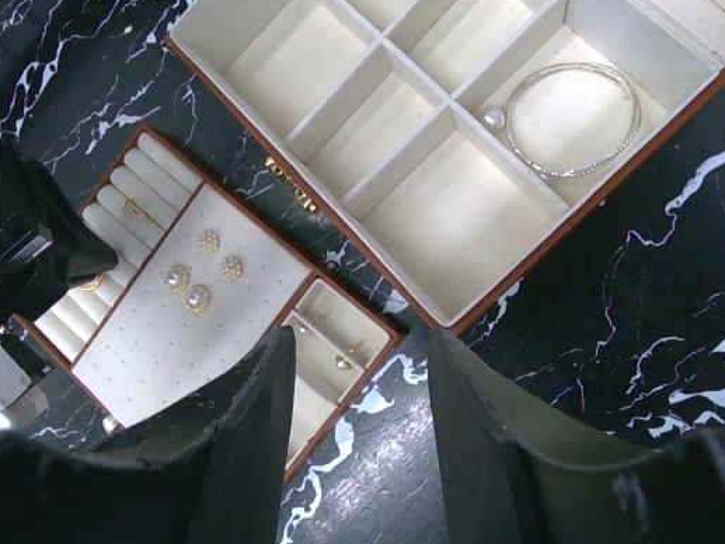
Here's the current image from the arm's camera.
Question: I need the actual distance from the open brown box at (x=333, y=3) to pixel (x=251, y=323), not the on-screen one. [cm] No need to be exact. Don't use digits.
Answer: Nineteen centimetres

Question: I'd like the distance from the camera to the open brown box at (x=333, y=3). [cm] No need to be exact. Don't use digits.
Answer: Thirty-two centimetres

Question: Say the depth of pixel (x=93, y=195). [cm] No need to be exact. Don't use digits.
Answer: Thirty-six centimetres

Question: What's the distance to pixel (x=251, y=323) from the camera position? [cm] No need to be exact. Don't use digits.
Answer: Thirty-two centimetres

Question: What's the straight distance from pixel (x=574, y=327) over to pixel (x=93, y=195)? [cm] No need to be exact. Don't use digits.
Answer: Thirty-one centimetres

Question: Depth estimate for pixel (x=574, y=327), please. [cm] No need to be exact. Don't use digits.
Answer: Thirty centimetres

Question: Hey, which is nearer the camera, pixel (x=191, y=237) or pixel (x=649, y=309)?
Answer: Pixel (x=649, y=309)

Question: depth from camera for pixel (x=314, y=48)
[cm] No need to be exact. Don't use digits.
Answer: Thirty-four centimetres

